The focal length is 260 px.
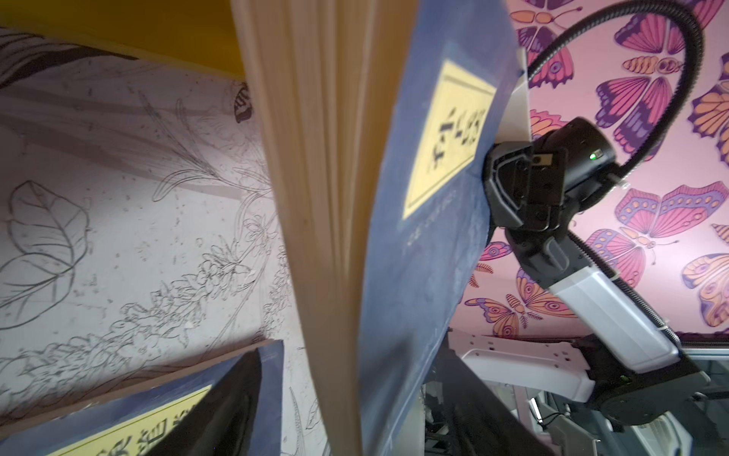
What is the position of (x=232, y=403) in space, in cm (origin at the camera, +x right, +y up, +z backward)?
(-2.9, -4.2, -6.4)

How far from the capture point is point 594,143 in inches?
9.64

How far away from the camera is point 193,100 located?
0.22 meters

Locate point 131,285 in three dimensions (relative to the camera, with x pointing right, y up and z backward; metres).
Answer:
(-0.134, -0.036, -0.157)

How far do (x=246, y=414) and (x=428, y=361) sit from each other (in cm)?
7.1

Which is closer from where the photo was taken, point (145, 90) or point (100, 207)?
point (100, 207)

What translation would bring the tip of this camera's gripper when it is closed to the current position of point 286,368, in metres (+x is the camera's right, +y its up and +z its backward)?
(-0.068, -0.098, -0.185)

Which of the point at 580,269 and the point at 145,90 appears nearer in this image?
the point at 145,90

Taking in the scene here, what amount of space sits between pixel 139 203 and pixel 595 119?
769 millimetres

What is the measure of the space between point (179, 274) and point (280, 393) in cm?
14.0

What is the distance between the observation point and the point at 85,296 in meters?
0.14

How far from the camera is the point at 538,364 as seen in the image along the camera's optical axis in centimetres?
37.8

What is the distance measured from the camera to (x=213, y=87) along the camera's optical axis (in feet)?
0.79

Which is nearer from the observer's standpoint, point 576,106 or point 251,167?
point 251,167

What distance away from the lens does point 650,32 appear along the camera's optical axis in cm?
47.1

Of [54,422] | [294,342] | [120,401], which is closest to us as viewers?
[54,422]

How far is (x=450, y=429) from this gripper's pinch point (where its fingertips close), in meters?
0.04

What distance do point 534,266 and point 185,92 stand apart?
39.0 centimetres

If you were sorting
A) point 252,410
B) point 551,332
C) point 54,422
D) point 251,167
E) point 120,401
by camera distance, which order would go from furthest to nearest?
point 551,332, point 251,167, point 120,401, point 54,422, point 252,410

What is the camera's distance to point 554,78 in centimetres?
53.0

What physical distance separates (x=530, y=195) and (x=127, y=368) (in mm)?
314

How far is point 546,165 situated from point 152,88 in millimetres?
317

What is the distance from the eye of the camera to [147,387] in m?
0.14

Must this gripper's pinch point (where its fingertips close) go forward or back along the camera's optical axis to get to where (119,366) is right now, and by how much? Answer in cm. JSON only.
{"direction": "forward", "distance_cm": 5.2}

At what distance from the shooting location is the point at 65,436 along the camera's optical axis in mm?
112

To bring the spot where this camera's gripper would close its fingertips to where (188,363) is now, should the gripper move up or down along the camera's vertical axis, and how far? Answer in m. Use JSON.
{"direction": "down", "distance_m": 0.043}

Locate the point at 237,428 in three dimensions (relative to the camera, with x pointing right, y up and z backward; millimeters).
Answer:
(-27, -46, -60)
